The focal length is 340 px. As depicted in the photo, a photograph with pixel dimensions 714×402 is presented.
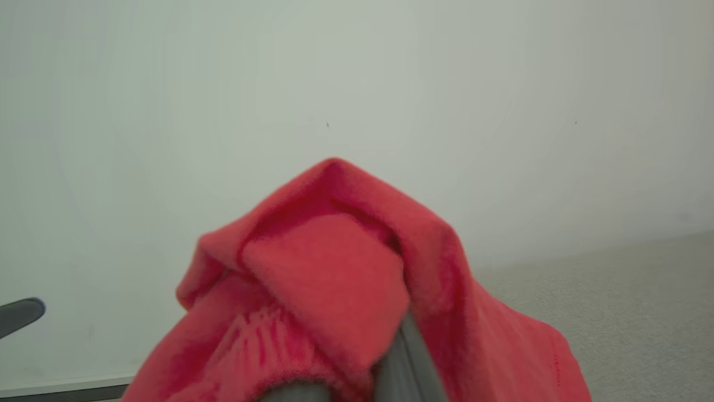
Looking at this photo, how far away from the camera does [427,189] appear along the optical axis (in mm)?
742

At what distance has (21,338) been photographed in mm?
725

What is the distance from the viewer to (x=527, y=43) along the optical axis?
686 millimetres

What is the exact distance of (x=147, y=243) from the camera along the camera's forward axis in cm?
71.5

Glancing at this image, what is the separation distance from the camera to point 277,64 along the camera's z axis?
66.0cm

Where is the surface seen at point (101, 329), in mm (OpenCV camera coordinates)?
(-600, 300, 749)

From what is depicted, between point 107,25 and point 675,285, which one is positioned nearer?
point 675,285

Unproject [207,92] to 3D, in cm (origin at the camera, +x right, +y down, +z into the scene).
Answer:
(-29.4, -21.0, 66.0)

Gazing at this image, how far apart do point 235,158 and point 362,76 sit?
1.009 feet

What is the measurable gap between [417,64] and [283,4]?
0.277 metres

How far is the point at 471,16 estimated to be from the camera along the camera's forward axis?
66.7cm

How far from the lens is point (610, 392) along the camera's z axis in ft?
0.870

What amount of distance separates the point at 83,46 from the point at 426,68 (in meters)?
0.653

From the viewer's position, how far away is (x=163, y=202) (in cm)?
69.9

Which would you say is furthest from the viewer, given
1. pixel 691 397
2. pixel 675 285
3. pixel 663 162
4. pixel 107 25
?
pixel 663 162

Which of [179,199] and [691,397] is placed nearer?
[691,397]

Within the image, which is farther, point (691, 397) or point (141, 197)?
point (141, 197)

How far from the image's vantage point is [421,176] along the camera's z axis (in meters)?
0.734

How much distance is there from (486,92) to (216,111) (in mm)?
550

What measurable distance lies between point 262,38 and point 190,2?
14.1 centimetres

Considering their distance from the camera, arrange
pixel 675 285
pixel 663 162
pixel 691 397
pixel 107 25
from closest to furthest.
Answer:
pixel 691 397 < pixel 675 285 < pixel 107 25 < pixel 663 162

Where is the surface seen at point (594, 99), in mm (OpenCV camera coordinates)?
(515, -220, 724)

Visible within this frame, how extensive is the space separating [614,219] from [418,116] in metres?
0.559
